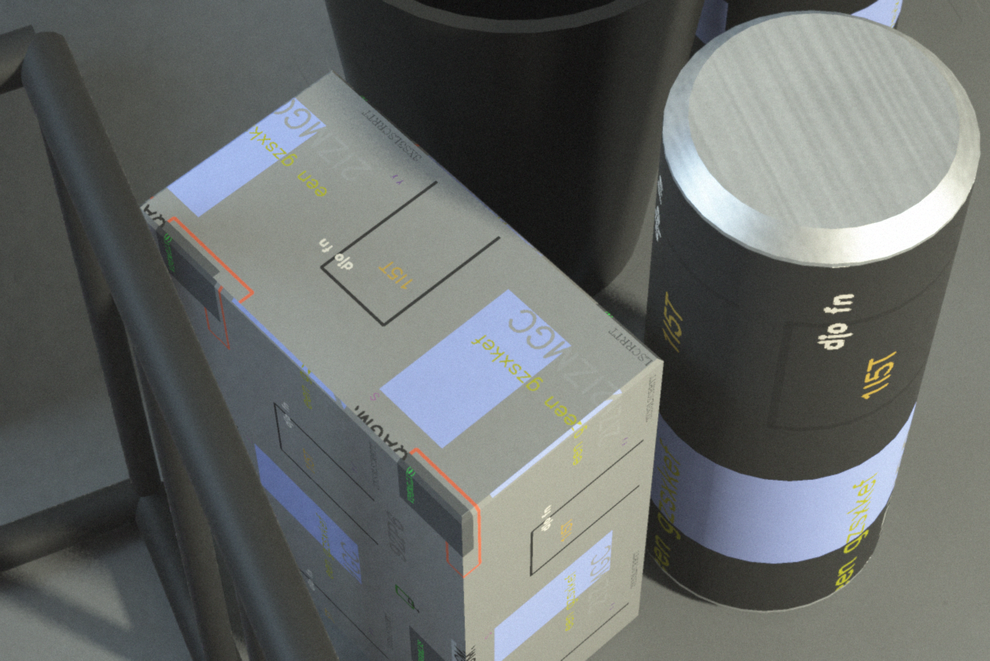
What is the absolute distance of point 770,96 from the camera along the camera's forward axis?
16.45 inches

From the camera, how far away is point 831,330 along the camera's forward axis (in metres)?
0.421

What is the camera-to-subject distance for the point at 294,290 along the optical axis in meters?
0.438

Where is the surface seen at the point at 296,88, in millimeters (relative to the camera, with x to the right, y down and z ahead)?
(-47, -57, 589)

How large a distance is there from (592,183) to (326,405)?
3.93 inches

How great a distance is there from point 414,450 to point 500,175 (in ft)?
0.304

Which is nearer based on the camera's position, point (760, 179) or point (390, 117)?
point (760, 179)

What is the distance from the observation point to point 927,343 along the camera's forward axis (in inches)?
17.64

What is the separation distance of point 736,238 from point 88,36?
9.49 inches

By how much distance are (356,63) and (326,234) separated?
2.23 inches

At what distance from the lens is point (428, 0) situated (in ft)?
1.790

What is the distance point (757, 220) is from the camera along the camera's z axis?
405 millimetres

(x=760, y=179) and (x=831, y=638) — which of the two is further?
(x=831, y=638)

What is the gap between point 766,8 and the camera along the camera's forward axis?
1.799 feet

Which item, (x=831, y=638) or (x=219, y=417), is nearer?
(x=219, y=417)

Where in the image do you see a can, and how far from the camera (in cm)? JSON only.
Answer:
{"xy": [797, 296], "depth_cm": 41.3}

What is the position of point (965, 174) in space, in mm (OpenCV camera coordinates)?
(77, -26, 412)

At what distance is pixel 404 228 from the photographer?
0.445m
